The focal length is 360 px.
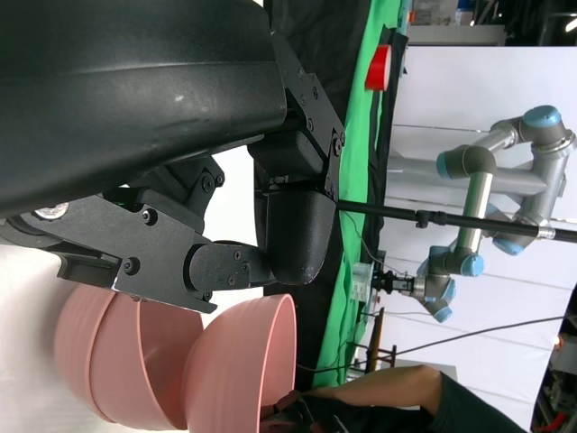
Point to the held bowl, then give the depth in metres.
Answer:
(244, 370), 0.219 metres

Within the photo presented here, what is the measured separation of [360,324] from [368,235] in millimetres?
370

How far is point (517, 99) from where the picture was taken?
163.4cm

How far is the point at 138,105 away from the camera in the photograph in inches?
2.40

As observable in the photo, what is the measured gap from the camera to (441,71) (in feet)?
5.52

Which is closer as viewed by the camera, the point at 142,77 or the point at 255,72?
the point at 142,77

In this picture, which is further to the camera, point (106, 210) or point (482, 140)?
point (482, 140)

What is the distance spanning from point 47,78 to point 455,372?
6.859ft

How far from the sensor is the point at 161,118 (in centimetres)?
6.5

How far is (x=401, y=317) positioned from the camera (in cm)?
200.5

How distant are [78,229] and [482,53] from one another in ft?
6.35

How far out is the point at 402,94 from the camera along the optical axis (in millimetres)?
1762

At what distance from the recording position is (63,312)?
0.23m

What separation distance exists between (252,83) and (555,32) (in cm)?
436.6

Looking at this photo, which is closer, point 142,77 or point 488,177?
point 142,77

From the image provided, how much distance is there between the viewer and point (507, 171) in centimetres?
145.6

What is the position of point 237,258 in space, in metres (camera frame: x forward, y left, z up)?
(0.127, 0.020, -0.015)

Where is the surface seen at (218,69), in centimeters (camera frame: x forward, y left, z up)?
(7.4, 1.5, 3.0)
